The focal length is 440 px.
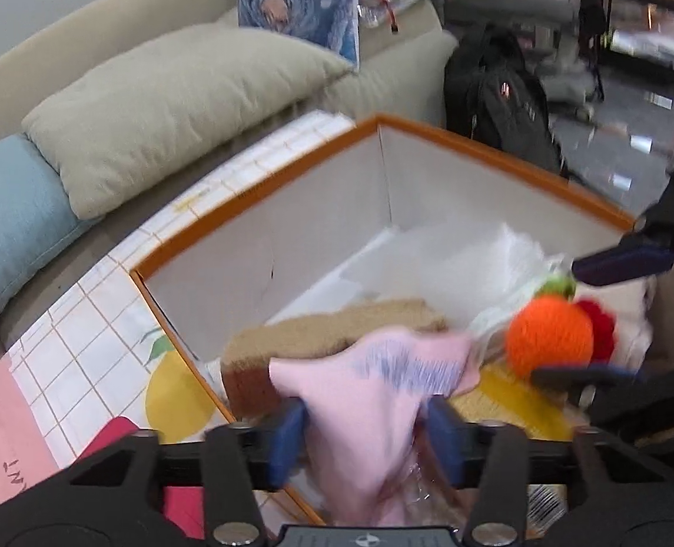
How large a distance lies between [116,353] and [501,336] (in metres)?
0.32

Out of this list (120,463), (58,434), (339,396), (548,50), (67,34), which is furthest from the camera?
(548,50)

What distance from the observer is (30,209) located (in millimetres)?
436

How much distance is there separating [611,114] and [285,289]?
1450 millimetres

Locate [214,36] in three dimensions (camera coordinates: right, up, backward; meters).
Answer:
(-0.211, 0.402, -0.645)

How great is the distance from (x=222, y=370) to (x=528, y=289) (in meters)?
0.15

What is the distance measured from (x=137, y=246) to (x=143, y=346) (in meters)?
0.13

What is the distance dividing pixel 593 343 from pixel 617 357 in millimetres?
19

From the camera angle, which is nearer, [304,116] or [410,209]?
[410,209]

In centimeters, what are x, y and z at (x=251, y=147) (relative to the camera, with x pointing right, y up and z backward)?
(-11.3, 16.6, -55.6)

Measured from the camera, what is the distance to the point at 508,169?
0.819 ft

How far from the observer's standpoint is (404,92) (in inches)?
30.58

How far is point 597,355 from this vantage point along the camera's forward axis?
0.17 m

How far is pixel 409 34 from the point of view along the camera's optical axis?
796 millimetres

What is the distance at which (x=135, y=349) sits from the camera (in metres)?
0.35

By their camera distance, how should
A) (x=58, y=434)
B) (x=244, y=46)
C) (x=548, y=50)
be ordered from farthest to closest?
(x=548, y=50), (x=244, y=46), (x=58, y=434)

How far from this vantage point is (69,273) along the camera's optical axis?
47.6 centimetres

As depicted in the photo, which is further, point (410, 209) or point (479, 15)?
point (479, 15)

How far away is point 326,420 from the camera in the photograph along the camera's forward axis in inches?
5.19

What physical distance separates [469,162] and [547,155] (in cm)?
69.1

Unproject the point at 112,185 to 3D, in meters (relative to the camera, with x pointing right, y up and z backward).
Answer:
(-0.262, 0.105, -0.457)

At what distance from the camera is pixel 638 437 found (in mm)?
97

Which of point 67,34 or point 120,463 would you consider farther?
point 67,34
